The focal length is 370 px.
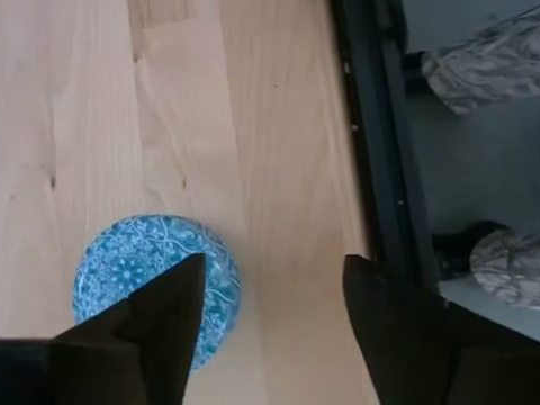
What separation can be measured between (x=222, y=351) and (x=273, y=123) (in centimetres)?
11.0

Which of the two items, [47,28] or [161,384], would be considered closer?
[161,384]

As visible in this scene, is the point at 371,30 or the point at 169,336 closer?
the point at 169,336

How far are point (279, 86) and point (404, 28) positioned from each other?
6.3cm

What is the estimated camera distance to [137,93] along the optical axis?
182mm

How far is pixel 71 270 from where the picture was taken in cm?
17.5

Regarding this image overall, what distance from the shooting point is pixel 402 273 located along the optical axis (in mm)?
164

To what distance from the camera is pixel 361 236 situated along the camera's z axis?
169 millimetres

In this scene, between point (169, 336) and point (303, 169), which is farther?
point (303, 169)

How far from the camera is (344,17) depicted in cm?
17.6

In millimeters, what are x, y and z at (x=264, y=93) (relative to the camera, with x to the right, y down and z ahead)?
(-3, -53, 178)

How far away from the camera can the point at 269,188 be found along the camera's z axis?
17.3 cm

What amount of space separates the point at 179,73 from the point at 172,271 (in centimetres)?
12.7

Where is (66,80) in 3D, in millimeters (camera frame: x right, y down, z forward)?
(-108, -65, 185)

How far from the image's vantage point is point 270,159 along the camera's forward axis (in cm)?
17.5

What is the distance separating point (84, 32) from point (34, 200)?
3.70 inches

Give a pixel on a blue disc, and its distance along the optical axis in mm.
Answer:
(135, 261), 129 mm

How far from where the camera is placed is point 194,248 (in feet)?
0.424
